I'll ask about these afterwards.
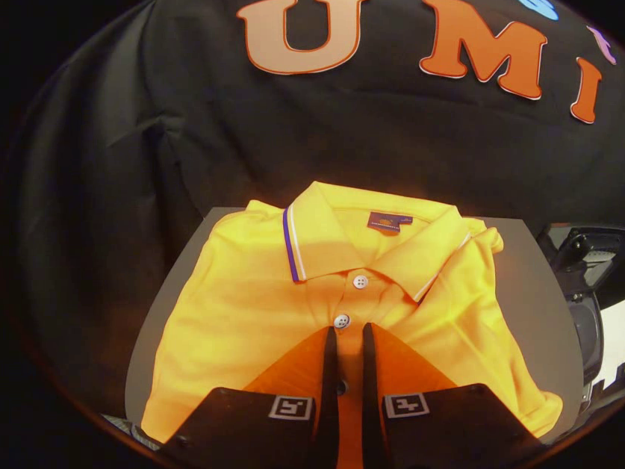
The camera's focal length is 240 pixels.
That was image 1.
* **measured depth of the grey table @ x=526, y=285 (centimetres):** 16.4
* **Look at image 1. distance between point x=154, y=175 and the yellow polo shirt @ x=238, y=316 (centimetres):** 59.9
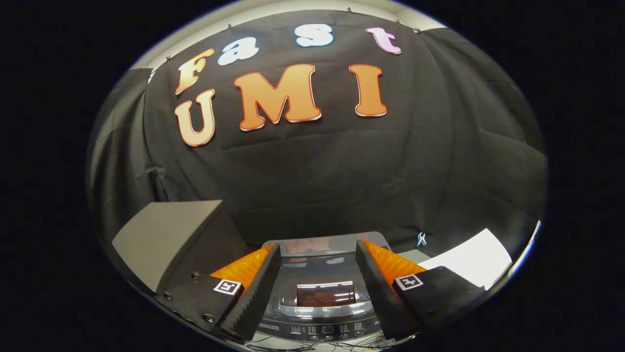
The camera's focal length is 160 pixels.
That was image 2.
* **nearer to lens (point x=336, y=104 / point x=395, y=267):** point x=395, y=267
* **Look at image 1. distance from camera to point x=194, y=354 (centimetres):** 15.3
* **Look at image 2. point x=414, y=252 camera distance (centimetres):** 100.8
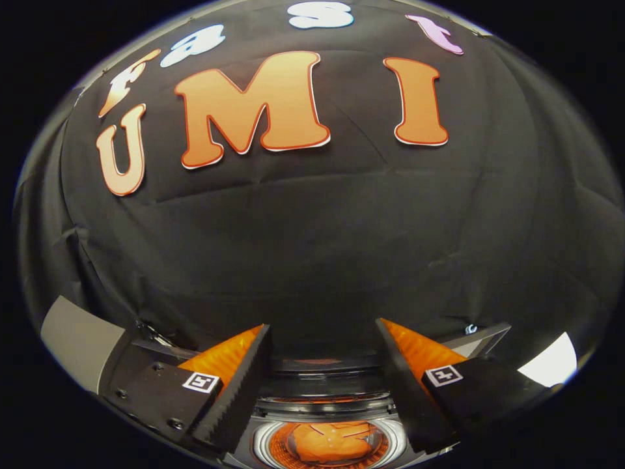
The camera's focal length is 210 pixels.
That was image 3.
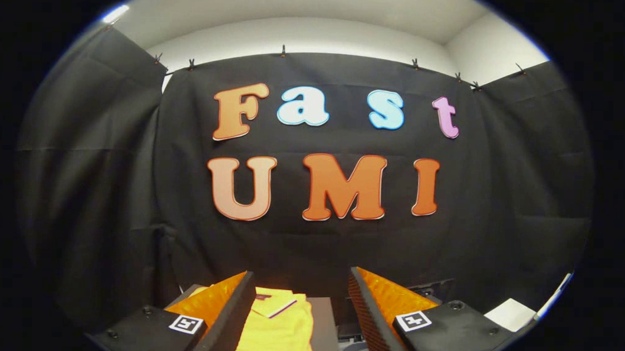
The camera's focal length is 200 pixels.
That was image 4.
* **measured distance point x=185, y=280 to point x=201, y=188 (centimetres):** 61.4
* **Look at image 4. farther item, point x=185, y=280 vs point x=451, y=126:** point x=451, y=126
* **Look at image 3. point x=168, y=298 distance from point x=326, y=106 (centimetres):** 98.2
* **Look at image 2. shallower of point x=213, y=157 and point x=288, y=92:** point x=288, y=92
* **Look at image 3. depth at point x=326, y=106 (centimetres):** 40.9
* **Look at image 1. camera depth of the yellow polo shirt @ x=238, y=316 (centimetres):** 17.7
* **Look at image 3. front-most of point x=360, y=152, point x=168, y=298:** point x=360, y=152
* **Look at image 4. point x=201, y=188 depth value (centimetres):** 82.4
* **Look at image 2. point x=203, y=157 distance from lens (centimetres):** 68.8
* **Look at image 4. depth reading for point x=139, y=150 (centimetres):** 67.0
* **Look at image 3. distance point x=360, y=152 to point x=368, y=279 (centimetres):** 45.2
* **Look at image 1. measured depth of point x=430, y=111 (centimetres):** 48.1
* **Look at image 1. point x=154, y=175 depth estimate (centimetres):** 54.7
